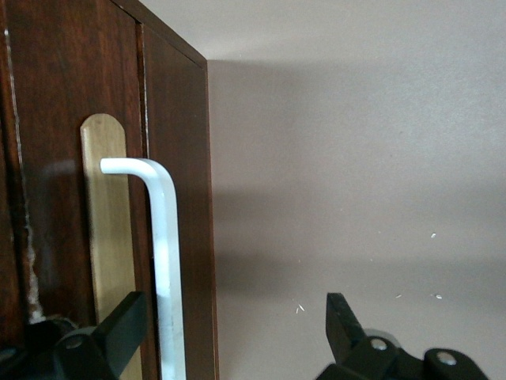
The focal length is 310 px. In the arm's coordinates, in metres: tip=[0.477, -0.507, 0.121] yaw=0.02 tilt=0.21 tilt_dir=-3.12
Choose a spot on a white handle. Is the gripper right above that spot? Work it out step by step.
White handle: at (159, 182)
Spot straight below the gripper: (273, 246)
Gap right in the image ≈ -0.027 m
Gap up in the image ≈ 0.070 m
Image right, in the arm's axes = (cos(yaw), sin(yaw)) = (cos(0.02), sin(0.02)) = (1.000, 0.020)
Image up, in the arm's axes = (-sin(yaw), cos(yaw)) = (-0.020, 1.000)
Move = gap right × image right + gap up × image up = -0.027 × (1.000, 0.020) + 0.070 × (-0.020, 1.000) = (-0.028, 0.069) m
Goal = tip + move = (0.477, -0.507) + (-0.028, 0.069) = (0.449, -0.438) m
Length of the move = √((-0.028)² + 0.069²) = 0.074 m
Lined up (within 0.02 m)? 0.074 ≥ 0.02, so no
